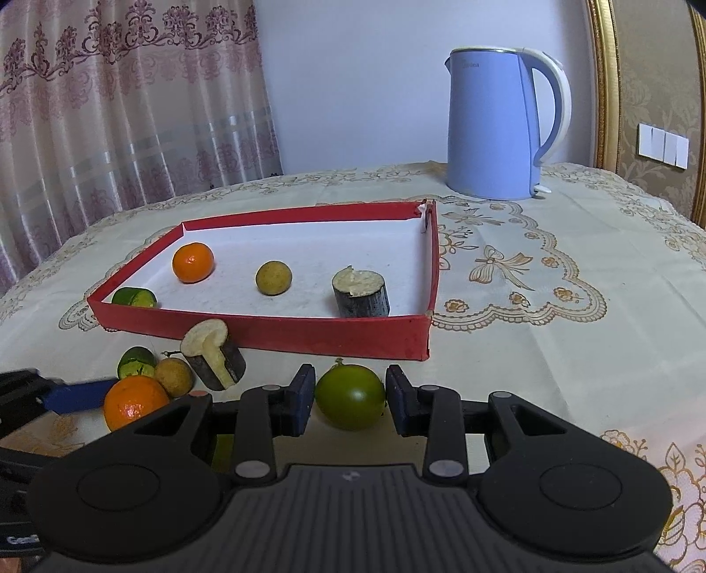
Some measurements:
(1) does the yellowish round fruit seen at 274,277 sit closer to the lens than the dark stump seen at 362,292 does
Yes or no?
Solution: no
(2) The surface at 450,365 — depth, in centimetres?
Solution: roughly 19.2 cm
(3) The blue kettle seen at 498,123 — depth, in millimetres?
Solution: roughly 383 mm
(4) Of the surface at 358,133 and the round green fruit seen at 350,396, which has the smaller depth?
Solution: the round green fruit seen at 350,396
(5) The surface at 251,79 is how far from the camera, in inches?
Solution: roughly 45.2 in
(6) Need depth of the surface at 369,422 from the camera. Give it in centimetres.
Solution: roughly 13.7 cm
